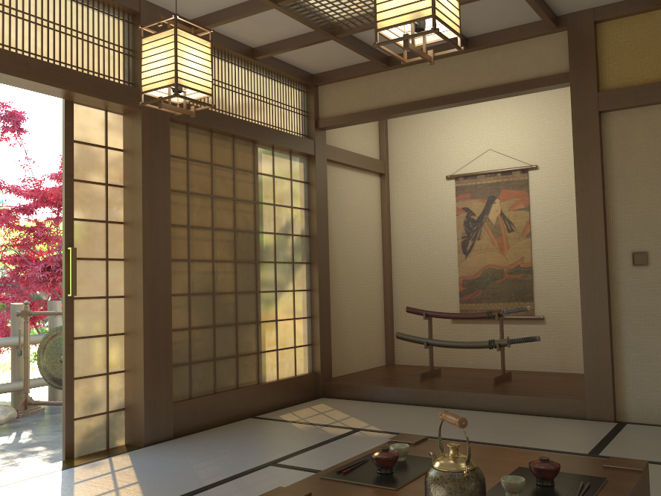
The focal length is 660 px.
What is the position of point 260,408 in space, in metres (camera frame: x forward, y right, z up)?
(5.37, -0.57, -1.30)

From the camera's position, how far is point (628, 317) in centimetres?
468

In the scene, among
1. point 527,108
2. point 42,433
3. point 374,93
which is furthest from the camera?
point 527,108

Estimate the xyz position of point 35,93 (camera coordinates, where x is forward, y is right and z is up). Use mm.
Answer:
(10293, -4589, 2402)

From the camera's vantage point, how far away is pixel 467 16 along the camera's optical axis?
4925 mm

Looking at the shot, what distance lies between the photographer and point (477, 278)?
22.0ft

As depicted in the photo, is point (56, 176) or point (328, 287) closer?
point (328, 287)

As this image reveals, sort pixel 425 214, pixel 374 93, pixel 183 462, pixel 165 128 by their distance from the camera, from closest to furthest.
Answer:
pixel 183 462, pixel 165 128, pixel 374 93, pixel 425 214

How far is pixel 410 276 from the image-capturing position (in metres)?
7.15

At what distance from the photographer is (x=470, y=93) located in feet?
17.5

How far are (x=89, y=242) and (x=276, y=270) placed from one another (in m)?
1.81

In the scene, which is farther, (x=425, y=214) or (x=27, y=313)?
(x=425, y=214)

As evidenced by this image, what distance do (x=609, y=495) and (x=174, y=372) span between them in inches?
130

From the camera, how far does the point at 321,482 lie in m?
2.26

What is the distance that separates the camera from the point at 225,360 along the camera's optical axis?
5.13 m

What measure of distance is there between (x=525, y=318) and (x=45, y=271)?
5336mm

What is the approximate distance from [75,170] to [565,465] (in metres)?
3.34

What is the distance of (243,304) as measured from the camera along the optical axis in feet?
17.5

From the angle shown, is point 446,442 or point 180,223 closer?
point 446,442

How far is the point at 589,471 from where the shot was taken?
7.56 ft

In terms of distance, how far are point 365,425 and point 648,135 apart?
2.88 m

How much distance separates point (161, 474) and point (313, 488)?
1.73m

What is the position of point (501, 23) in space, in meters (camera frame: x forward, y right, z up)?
(5.07, 1.32, 1.73)
